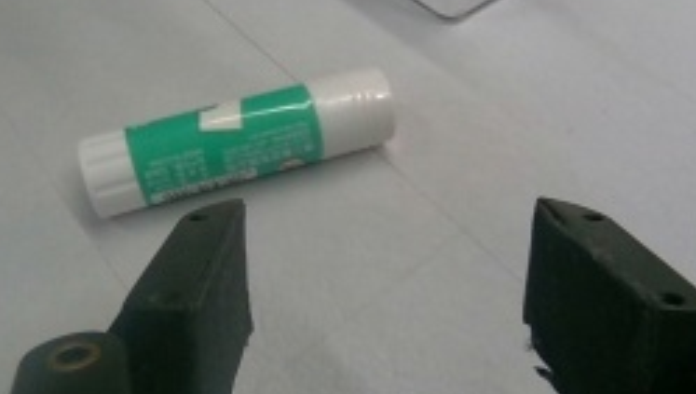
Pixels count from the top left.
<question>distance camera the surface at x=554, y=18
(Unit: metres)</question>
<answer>0.254 metres from the camera.</answer>
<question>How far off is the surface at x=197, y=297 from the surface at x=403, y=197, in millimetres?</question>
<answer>It comes to 130 millimetres.</answer>
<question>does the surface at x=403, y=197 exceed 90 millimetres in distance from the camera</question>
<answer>yes</answer>
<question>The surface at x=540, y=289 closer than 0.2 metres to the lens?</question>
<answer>yes</answer>
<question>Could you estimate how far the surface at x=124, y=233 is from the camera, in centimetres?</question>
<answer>The depth is 18.5 centimetres.</answer>
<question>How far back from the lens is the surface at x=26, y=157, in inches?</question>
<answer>Its depth is about 7.9 inches.</answer>
